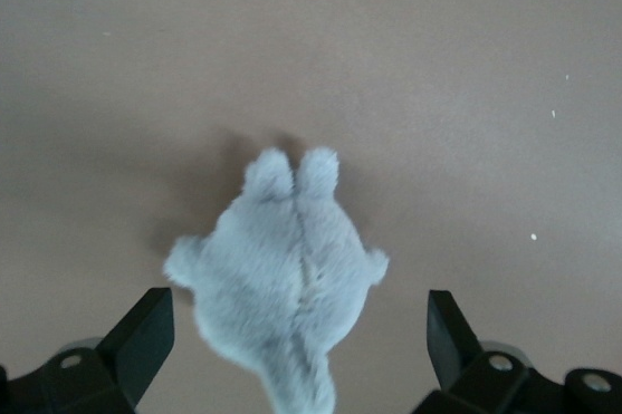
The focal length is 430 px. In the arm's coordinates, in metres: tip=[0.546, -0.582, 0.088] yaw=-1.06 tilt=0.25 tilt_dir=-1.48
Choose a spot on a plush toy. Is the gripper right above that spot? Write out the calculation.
Plush toy: pixel (285, 273)
Going straight down, the gripper lands at: (287, 273)
Error right in the image ≈ -0.001 m
Error up in the image ≈ 0.000 m
Image right, in the arm's axes = (cos(yaw), sin(yaw)) = (cos(-1.06), sin(-1.06)) = (0.489, -0.872)
Image up, in the arm's axes = (-sin(yaw), cos(yaw)) = (0.872, 0.489)
Move = error right * image right + error up * image up = -0.001 * (0.489, -0.872) + 0.000 * (0.872, 0.489) = (0.000, 0.001) m
New position = tip + move = (0.546, -0.582) + (0.000, 0.001) = (0.546, -0.581) m
Length of the move = sqrt(0.000^2 + 0.001^2) = 0.001 m
Lined up (within 0.02 m)? 0.001 < 0.02, so yes
